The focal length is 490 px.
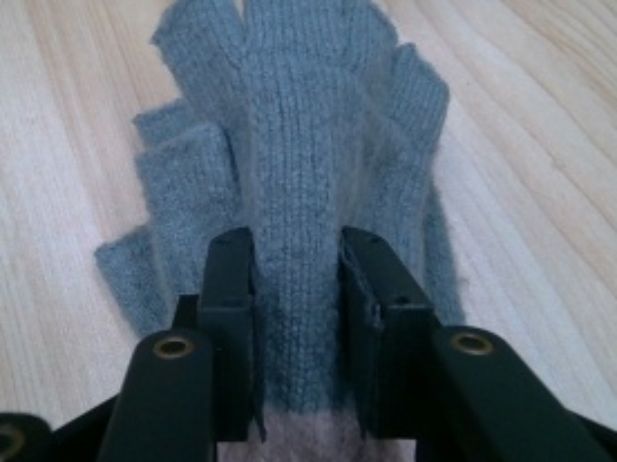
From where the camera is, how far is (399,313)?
0.075m

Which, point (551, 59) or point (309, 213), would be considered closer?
point (309, 213)

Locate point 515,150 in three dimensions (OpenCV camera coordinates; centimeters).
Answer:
(6.9, -2.7, 17.4)

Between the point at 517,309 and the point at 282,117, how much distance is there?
10.7 cm

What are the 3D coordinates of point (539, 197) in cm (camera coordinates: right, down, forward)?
(7.6, -1.1, 17.0)

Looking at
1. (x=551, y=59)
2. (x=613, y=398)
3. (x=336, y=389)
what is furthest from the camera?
(x=551, y=59)

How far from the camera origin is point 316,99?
9.5cm

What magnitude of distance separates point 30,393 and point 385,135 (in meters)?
0.129

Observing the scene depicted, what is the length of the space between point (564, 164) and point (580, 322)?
0.053 m

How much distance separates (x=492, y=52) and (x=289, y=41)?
11.3 cm

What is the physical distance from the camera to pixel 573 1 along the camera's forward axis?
7.56 inches

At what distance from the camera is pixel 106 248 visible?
14.5 centimetres

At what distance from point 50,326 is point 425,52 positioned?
0.522 ft

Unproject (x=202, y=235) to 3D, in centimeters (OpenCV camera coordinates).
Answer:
(-2.8, 0.1, 12.5)

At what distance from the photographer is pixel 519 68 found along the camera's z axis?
0.182 meters

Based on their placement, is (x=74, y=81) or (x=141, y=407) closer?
(x=141, y=407)

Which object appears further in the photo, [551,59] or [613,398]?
[551,59]

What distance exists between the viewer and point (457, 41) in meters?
0.183

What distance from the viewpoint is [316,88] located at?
0.096 m

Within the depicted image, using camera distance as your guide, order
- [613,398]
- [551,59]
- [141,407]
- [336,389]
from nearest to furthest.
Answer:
[141,407], [336,389], [613,398], [551,59]

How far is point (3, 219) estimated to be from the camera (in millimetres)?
151

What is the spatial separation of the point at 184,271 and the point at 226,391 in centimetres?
5.7

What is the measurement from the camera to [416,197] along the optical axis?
140mm
